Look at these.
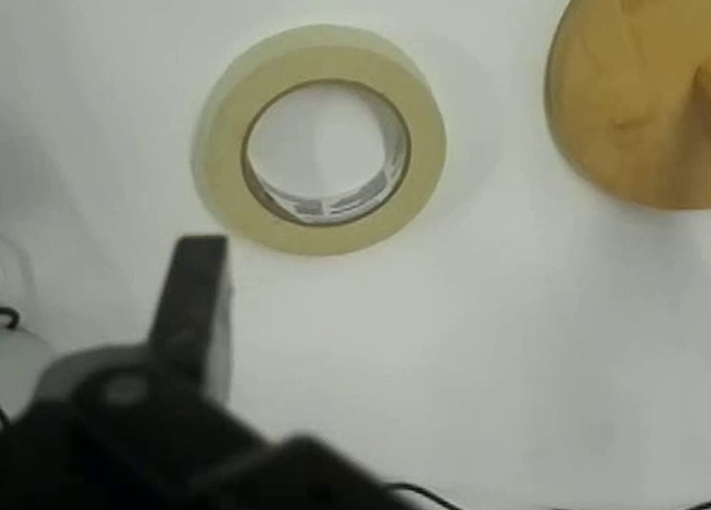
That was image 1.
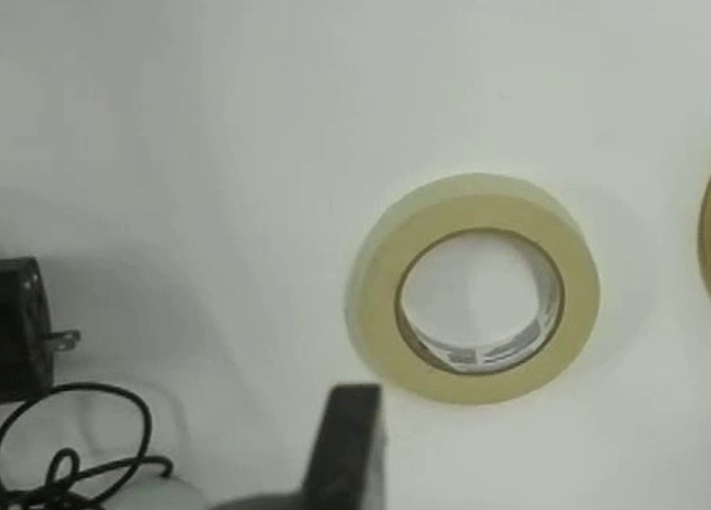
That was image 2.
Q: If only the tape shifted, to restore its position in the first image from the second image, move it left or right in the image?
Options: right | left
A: left
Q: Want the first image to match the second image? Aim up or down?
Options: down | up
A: up
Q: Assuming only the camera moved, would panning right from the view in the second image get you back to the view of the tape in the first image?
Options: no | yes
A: yes
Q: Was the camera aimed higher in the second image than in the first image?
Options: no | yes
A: yes
